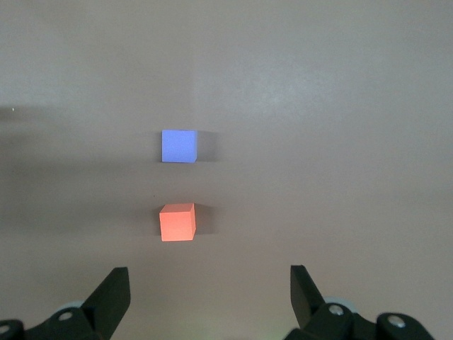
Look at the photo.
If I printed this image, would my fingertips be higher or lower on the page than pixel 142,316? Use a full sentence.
In the image, the fingertips appear higher than pixel 142,316.
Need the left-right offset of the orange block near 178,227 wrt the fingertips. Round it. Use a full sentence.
The horizontal offset in the image from the tool tip to the orange block near 178,227 is 8 cm to the left.
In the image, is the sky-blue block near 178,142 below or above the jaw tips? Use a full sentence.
The sky-blue block near 178,142 appears above the jaw tips in the image.
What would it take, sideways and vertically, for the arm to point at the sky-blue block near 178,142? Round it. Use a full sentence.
The in-plane displacement between the gripper axis and the sky-blue block near 178,142 amounts to 8 cm to the left and 7 cm up.
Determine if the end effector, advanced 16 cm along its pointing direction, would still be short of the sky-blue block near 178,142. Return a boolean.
True
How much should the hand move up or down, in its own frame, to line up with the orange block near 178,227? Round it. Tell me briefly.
Move the gripper 9 cm down.
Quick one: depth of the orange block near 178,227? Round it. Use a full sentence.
By my estimate, the orange block near 178,227 is 54 cm from the camera.
